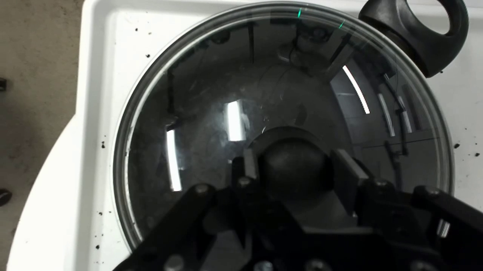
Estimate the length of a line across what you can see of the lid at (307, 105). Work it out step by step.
Physical size ≈ 23.9 cm
Opposite edges: (117, 139), (426, 85)
Apparent size = √((426 - 117)² + (139 - 85)²) = 314 px
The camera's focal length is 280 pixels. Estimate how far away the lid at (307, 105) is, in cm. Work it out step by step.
Distance from the camera = focal length × physical size / apparent size = 280 × 23.9 / 314 = 21.3 cm
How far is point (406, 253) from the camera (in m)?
0.078
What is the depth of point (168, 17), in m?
0.320
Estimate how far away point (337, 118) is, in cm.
21.9
